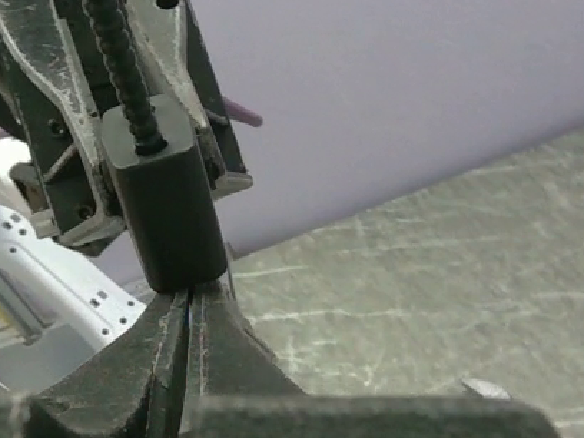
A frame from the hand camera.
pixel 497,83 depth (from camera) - 80.5 centimetres
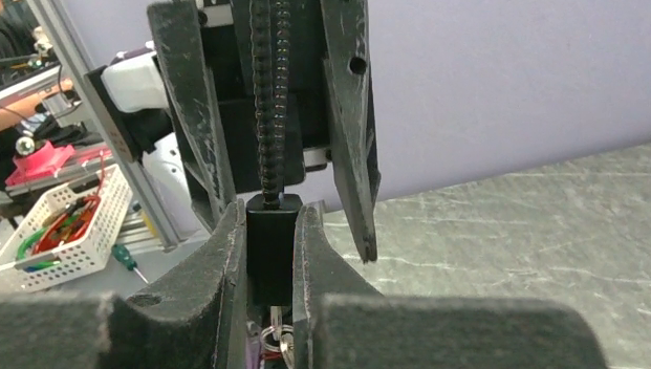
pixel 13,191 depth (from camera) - 130.9 centimetres
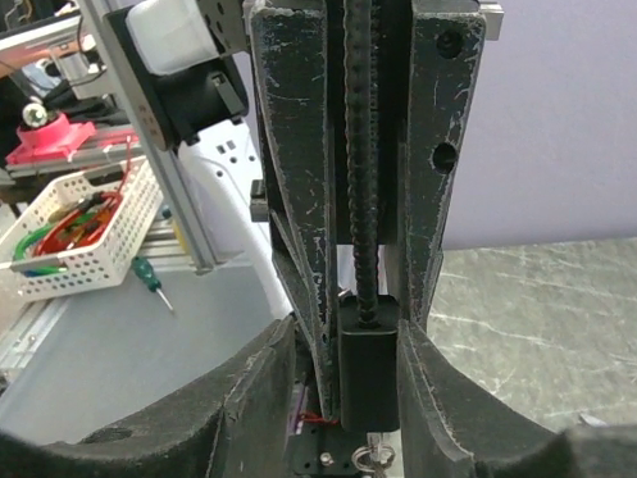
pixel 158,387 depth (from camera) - 69.9 centimetres
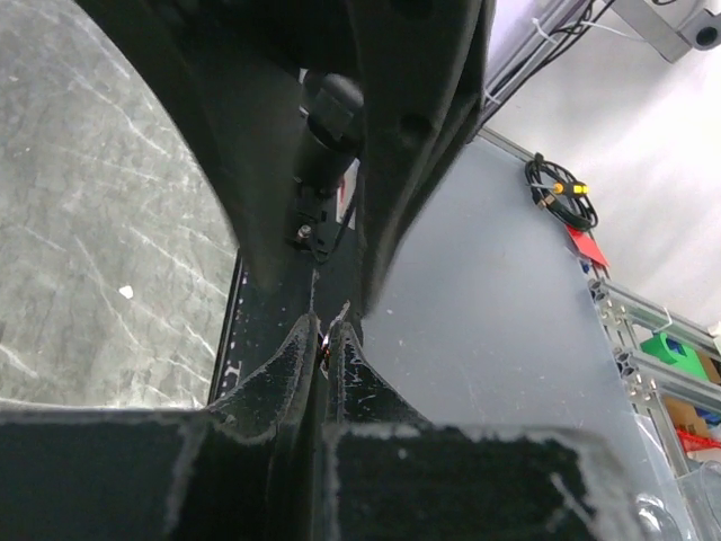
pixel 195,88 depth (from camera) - 11.1 centimetres
